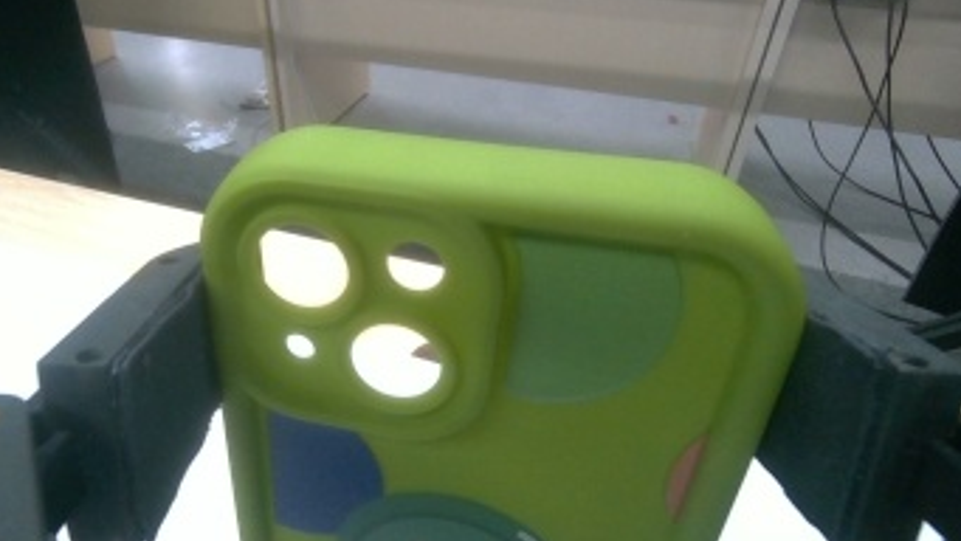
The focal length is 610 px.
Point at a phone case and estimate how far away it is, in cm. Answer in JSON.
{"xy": [508, 314], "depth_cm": 8.1}
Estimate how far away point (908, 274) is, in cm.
140.3
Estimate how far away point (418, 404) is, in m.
0.09
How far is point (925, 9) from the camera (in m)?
1.13
